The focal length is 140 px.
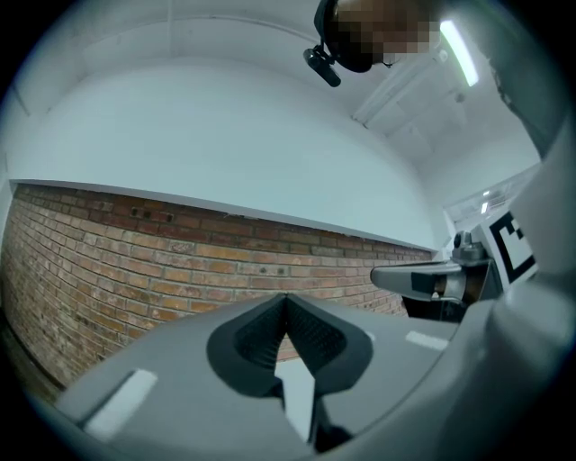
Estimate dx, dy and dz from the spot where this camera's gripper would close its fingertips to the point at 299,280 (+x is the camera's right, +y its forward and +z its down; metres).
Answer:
(0.046, 0.530, 0.190)

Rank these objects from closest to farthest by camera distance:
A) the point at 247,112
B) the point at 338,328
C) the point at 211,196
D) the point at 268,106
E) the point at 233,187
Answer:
1. the point at 338,328
2. the point at 211,196
3. the point at 233,187
4. the point at 247,112
5. the point at 268,106

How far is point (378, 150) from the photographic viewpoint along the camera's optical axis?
3.856ft

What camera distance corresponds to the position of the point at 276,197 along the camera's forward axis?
1.788 feet

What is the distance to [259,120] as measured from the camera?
2.084ft

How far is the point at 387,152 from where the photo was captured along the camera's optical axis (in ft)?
4.262

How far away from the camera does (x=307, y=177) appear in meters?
0.641

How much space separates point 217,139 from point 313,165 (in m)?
0.494

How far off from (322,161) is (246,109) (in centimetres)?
55.4

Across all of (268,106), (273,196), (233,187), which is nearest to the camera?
(233,187)

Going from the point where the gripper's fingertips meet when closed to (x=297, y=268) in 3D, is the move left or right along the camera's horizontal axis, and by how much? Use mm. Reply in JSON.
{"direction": "right", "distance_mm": 38}

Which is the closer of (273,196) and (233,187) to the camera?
(233,187)

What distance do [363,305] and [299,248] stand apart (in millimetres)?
588

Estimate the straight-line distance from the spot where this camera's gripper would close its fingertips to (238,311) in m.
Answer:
0.054

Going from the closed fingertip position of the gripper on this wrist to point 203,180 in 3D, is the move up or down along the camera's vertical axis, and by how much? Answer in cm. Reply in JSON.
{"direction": "up", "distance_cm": 24.1}

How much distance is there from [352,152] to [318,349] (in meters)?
1.173

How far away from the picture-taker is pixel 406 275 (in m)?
0.100

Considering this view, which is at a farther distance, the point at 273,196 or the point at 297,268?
the point at 297,268

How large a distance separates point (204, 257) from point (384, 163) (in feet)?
5.488

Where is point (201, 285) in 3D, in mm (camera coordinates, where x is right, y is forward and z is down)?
(-353, 477, 225)

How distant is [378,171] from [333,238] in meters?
0.792

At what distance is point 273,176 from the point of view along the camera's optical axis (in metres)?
0.568

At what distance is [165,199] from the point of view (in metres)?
0.431

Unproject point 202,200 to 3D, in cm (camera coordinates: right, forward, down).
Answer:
(-31.4, 44.4, -11.0)

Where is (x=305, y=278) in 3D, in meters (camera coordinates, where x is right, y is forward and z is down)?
(0.087, 0.655, 0.241)

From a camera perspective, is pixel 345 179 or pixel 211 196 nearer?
pixel 211 196

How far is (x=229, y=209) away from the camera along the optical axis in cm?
51.4
